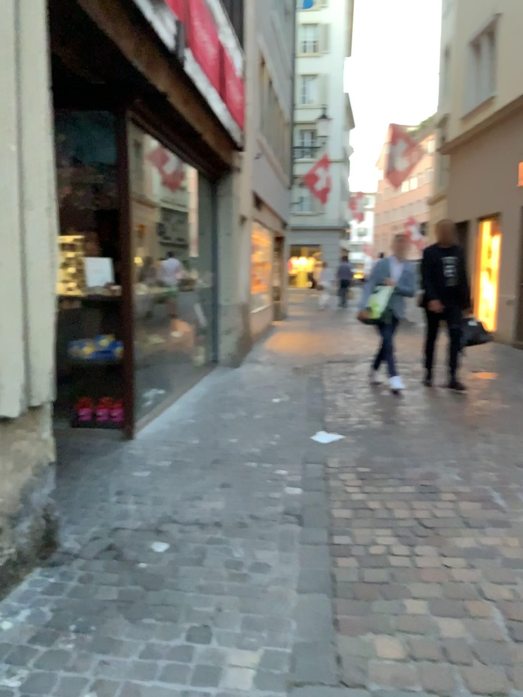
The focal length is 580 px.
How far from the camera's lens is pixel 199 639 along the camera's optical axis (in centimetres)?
196

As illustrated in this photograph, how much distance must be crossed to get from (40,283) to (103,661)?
132 centimetres

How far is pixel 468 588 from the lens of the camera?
2.26 metres

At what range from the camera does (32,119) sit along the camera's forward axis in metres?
2.11

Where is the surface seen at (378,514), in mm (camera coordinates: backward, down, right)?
(-2980, 888, 604)

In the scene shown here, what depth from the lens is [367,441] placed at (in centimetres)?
429

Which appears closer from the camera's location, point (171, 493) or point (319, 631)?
point (319, 631)

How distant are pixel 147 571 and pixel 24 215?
1.47m

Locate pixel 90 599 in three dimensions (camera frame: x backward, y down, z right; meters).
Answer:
(-2.16, 0.95, -0.63)

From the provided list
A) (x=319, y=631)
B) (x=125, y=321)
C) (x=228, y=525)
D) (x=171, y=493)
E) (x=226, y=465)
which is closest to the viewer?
(x=319, y=631)

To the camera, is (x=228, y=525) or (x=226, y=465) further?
(x=226, y=465)

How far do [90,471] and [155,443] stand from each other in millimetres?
668

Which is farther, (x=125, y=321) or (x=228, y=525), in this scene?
(x=125, y=321)

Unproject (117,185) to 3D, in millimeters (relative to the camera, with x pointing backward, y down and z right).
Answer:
(-4207, -1123, -1033)

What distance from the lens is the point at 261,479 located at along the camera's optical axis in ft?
11.5

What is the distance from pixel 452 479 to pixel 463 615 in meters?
1.43

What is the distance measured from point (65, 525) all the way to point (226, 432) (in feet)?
6.09

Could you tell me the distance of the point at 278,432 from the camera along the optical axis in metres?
4.50

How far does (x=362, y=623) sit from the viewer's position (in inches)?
81.3

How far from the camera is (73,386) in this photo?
4.72 m

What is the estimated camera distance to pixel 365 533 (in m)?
2.77

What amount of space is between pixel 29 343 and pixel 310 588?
1.44 metres

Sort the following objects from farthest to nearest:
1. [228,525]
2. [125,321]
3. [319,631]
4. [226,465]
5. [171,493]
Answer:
[125,321], [226,465], [171,493], [228,525], [319,631]
